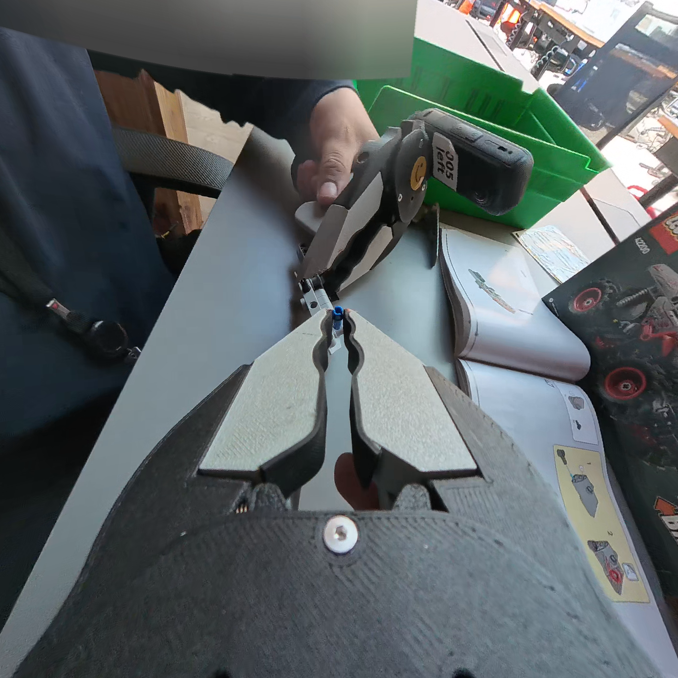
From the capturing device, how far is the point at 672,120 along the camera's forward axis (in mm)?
1541

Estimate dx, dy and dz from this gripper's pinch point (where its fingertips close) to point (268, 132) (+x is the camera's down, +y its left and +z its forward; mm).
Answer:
(-203, 73, 147)

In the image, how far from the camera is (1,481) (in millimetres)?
201

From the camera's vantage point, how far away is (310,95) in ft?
0.812

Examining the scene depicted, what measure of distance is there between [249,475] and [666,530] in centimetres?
30.6

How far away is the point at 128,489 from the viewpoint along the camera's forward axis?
0.060 meters

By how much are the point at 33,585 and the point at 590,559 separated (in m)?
0.316

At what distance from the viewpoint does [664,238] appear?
22.8 cm

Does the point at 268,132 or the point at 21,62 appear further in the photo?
the point at 268,132

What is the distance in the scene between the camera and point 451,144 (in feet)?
0.714

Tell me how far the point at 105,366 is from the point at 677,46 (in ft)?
6.170

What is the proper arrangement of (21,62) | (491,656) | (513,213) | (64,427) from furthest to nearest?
(513,213)
(64,427)
(21,62)
(491,656)

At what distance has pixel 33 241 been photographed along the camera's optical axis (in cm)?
18.4

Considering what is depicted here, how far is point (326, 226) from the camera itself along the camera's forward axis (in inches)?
8.13

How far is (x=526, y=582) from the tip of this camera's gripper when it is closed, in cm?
12.4

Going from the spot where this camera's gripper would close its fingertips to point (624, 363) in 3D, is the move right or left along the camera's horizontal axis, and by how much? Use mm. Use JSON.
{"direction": "right", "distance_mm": 241}

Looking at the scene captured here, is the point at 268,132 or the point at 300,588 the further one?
the point at 268,132

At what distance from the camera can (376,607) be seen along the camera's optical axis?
0.042 metres

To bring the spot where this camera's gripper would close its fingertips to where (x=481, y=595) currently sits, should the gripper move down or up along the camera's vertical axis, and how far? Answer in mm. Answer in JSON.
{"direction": "down", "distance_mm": 53}

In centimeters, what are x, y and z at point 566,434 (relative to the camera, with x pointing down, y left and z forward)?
(7.8, -18.6, 23.3)

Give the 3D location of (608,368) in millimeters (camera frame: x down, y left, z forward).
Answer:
(26, -238, 251)

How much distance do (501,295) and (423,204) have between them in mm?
158

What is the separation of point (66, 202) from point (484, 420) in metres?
0.285

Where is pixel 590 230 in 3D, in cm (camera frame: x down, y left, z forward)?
(-17.9, -41.5, 46.9)

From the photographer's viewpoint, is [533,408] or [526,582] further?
[533,408]

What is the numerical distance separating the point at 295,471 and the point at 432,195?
0.382 metres

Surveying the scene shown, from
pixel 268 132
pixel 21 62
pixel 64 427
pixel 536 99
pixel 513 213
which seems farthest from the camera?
pixel 536 99
